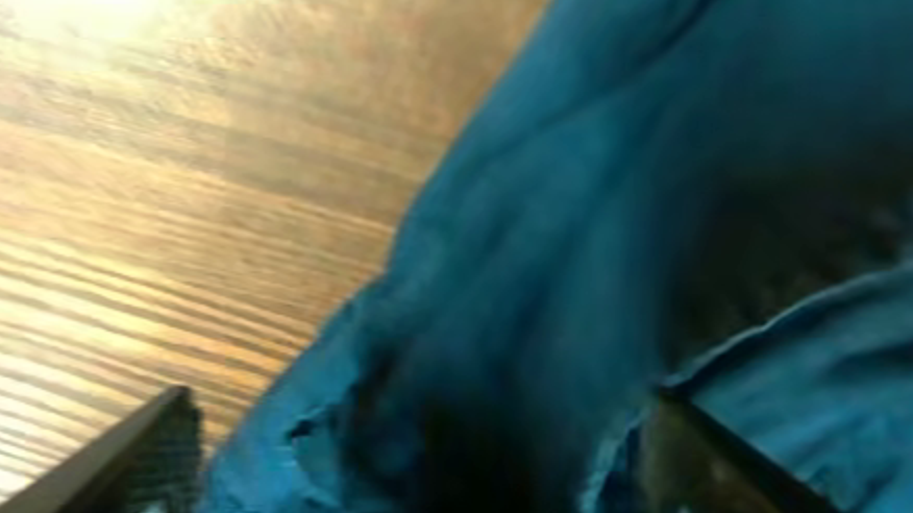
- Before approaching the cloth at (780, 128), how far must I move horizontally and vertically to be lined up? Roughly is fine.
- Right: 4 inches; up: 0 inches
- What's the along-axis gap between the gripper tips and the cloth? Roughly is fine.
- 3 inches
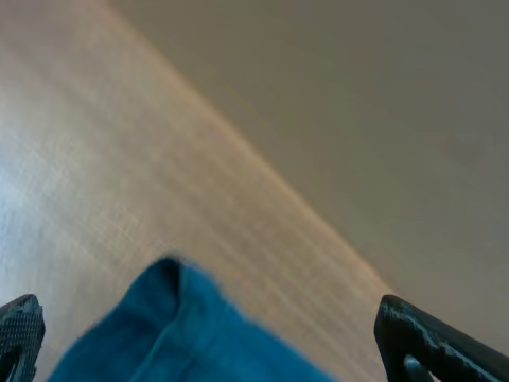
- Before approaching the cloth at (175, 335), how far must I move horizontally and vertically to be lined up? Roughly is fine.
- Left: 1 inch; down: 4 inches
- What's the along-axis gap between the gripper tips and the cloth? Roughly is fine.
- 3 inches
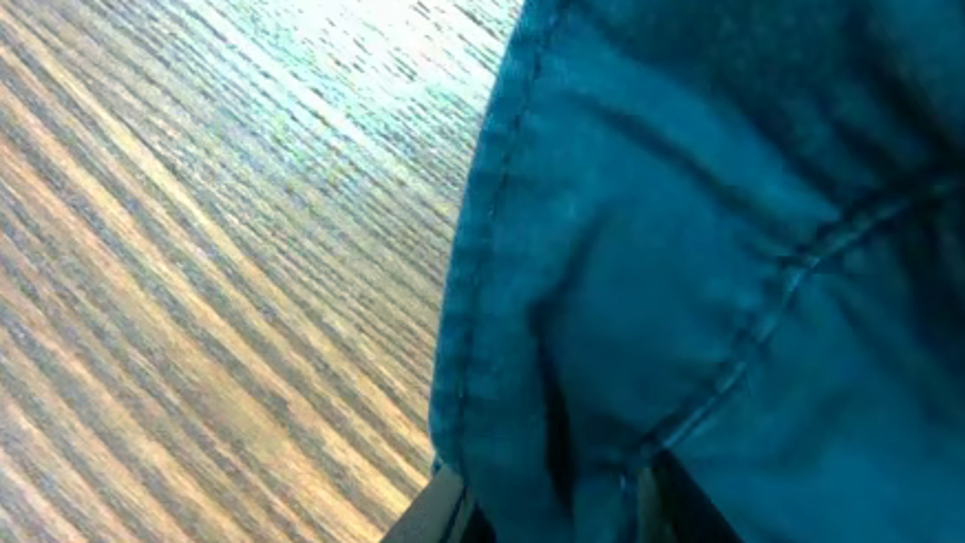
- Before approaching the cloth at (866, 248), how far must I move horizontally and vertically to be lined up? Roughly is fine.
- Right: 2 inches; up: 0 inches
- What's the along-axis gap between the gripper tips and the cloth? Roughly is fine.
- 2 inches
